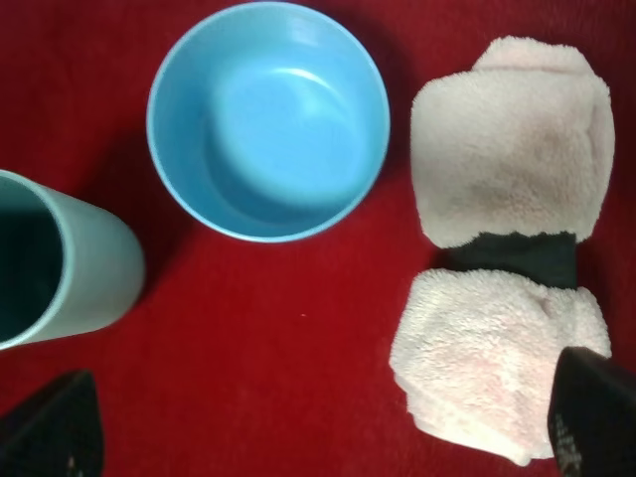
Query: Which one is less deep in the scene, the towel at [507, 149] or point [290, 202]?
Result: the towel at [507, 149]
Query: Which one is less deep in the scene, point [210, 309] or point [496, 168]?
Result: point [496, 168]
Query: Which one is less deep in the scene, point [437, 73] or point [504, 96]?
Result: point [504, 96]
Query: Which one is less deep in the scene, point [93, 82] or point [418, 150]?
Result: point [418, 150]
Query: how far is it the towel at [507, 149] to point [290, 202]
Result: about 117 mm
Query: Judging from the image, how far is point [496, 168] from point [504, 96]?
Result: about 33 mm
